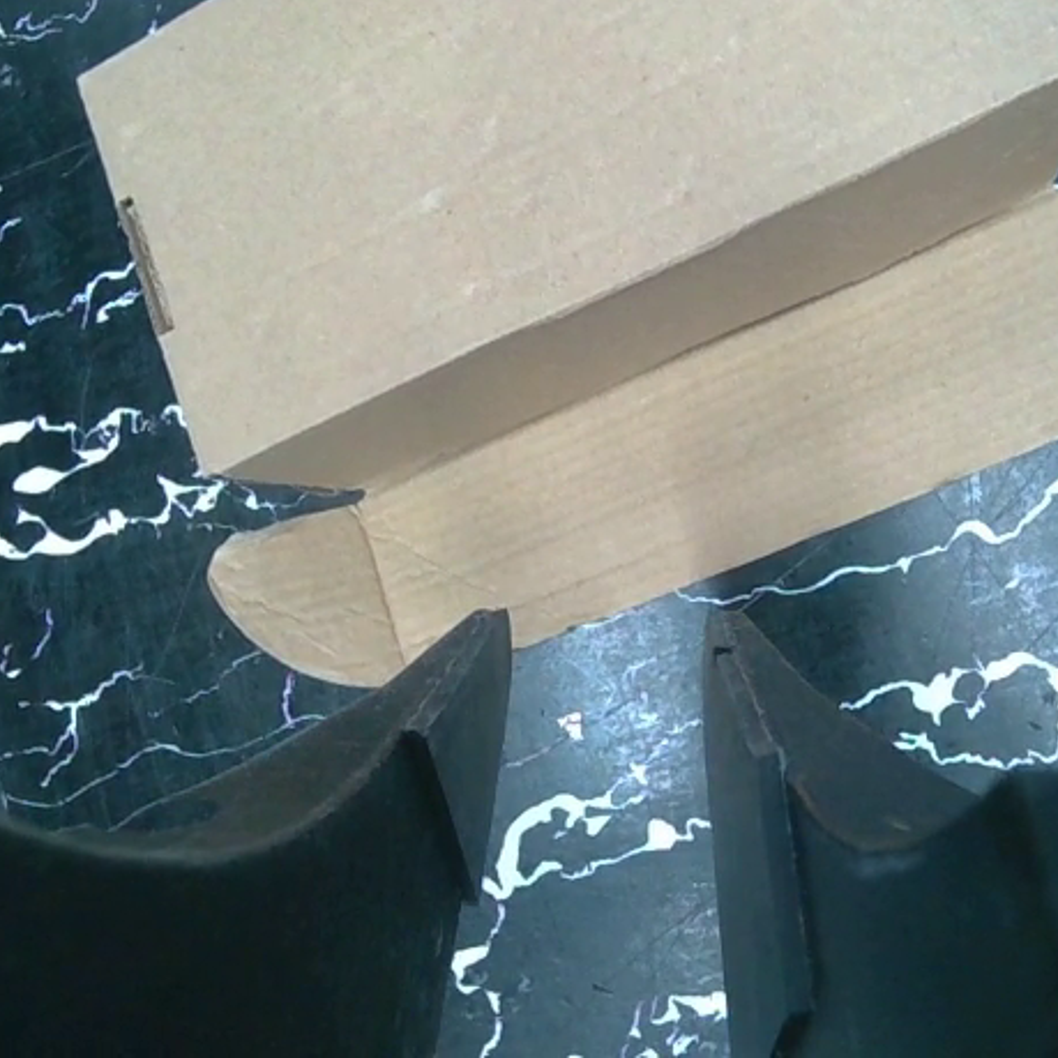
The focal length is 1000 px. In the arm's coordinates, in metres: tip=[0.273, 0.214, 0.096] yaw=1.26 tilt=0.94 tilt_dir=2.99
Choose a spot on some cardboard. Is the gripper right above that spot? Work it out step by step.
Cardboard: pixel (1033, 330)
Going straight down, the gripper lands at: (687, 610)
Offset right in the picture ~ 0.076 m
Offset up in the picture ~ 0.059 m
Picture right, in the arm's axes = (cos(yaw), sin(yaw)) = (cos(1.26), sin(1.26)) = (0.306, 0.952)
Picture up, in the arm's axes = (-sin(yaw), cos(yaw)) = (-0.952, 0.306)
Move = offset right * picture right + offset up * picture up = 0.076 * (0.306, 0.952) + 0.059 * (-0.952, 0.306) = (-0.033, 0.090) m
Goal = tip + move = (0.273, 0.214) + (-0.033, 0.090) = (0.240, 0.304) m
Length of the move = sqrt((-0.033)**2 + 0.090**2) = 0.096 m
Lined up (within 0.02 m)? 0.096 >= 0.02, so no
